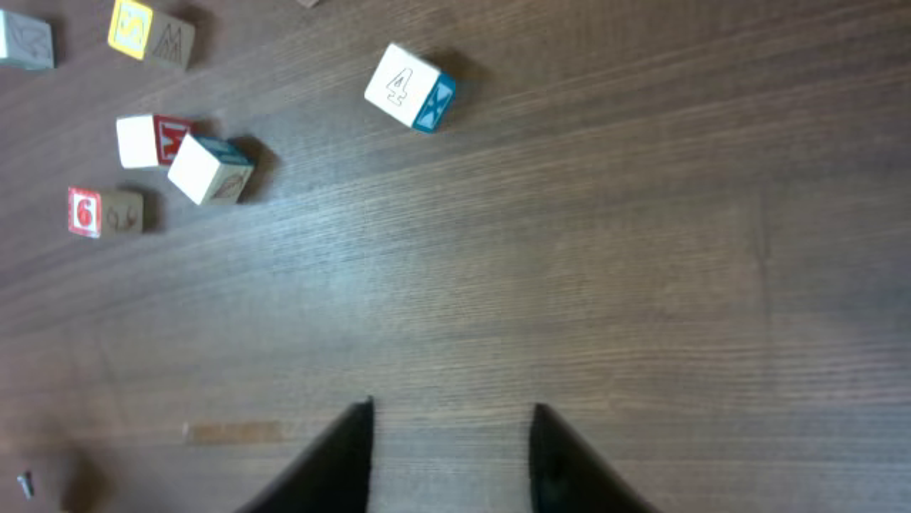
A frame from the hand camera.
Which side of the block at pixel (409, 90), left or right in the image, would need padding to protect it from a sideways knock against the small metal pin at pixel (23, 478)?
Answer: left
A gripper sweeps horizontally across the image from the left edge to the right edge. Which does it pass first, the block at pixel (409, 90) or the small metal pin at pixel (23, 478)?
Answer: the small metal pin
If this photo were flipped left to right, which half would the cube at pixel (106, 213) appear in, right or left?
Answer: right
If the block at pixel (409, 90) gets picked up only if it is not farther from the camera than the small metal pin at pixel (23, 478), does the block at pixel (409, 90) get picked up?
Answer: yes
